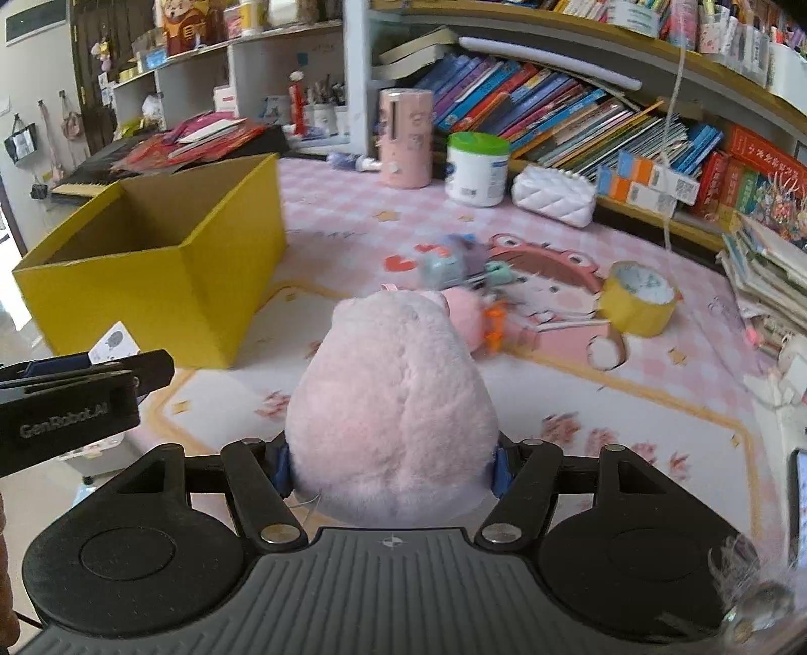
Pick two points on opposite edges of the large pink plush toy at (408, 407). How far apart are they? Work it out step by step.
Actual span ~ 6.1 cm
Edge pixels: (288, 407), (494, 407)
Span in the image = 494 - 288 = 206 px
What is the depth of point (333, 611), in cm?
3.9
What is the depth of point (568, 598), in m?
0.038
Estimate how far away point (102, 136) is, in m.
1.568
